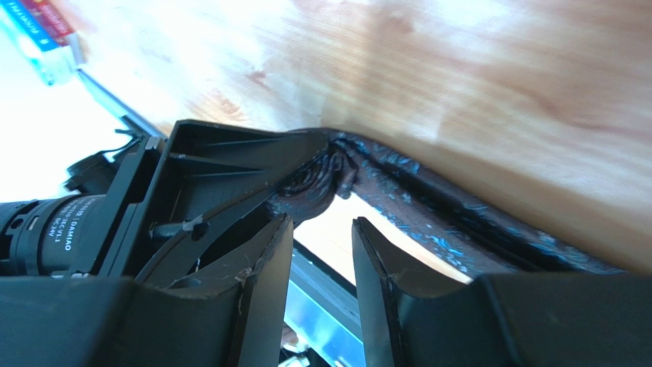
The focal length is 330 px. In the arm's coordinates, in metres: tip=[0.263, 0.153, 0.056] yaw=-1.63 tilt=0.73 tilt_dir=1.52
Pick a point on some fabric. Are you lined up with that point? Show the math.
Fabric: pixel (474, 236)
Spot straight below the gripper: (369, 174)
Gap right in the image ~ 0.056 m
Gap up in the image ~ 0.001 m
Image right, in the arm's axes = (cos(yaw), sin(yaw)) = (cos(-1.63), sin(-1.63)) = (-0.059, -0.998)
Image up, in the arm's axes = (-sin(yaw), cos(yaw)) = (0.998, -0.059)
Move = gap right * image right + gap up * image up = 0.056 * (-0.059, -0.998) + 0.001 * (0.998, -0.059) = (-0.002, -0.056) m
Goal = tip + move = (0.263, 0.153) + (-0.002, -0.056) = (0.261, 0.097) m
Length of the move = sqrt((-0.002)**2 + (-0.056)**2) = 0.056 m
Lined up (within 0.02 m)? 0.056 >= 0.02, so no
